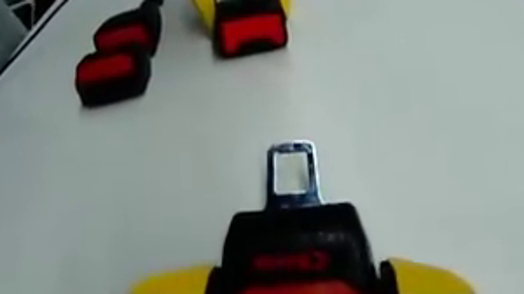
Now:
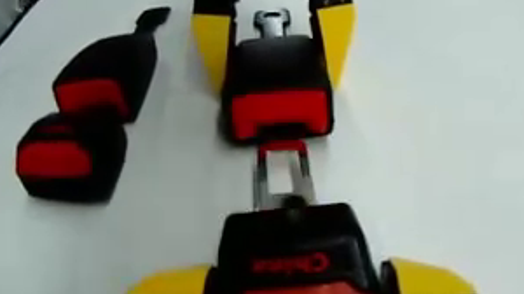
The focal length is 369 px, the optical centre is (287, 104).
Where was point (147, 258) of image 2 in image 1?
[174, 118]
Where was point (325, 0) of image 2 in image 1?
out of view
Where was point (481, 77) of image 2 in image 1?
[395, 4]
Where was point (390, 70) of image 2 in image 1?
[327, 8]
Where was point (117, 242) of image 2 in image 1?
[152, 116]
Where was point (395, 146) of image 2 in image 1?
[330, 43]
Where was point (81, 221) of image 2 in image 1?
[124, 113]
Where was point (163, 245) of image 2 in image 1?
[184, 110]
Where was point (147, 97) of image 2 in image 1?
[159, 46]
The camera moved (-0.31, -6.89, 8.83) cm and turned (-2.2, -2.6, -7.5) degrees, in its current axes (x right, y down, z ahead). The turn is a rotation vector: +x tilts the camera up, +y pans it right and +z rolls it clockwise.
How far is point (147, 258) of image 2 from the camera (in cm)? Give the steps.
In image 1: (174, 118)
Lens distortion: too large to triangulate
Depth ≈ 13.0 cm
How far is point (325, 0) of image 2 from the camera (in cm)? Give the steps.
In image 1: out of view, so can't triangulate
Depth ≈ 18.4 cm
